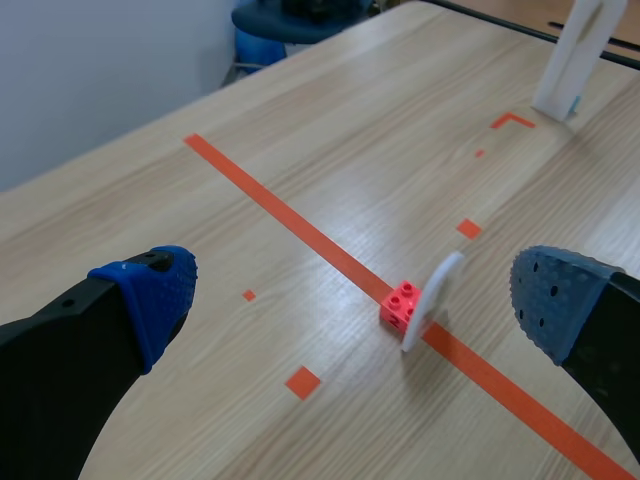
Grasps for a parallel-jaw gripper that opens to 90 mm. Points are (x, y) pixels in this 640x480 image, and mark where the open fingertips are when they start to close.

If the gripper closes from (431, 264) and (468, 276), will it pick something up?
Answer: Yes

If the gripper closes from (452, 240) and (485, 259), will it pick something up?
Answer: No

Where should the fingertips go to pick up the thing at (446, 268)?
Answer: [[415, 285], [450, 307]]

